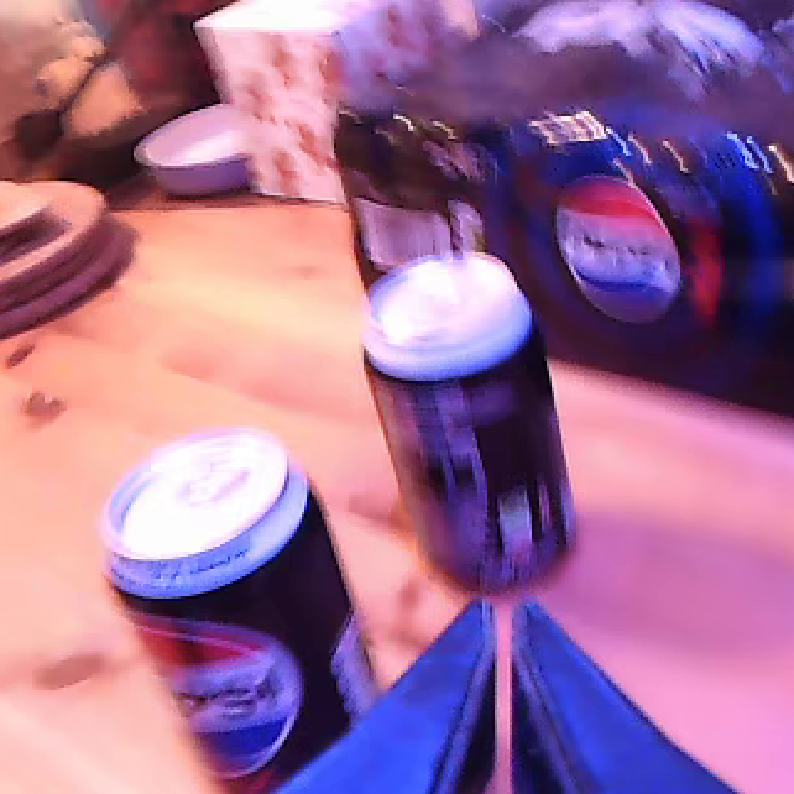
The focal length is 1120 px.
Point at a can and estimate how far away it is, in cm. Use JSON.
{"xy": [453, 350], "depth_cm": 37.0}
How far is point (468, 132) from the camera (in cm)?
51.5
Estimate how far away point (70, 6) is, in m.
1.020
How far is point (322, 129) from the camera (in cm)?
73.5
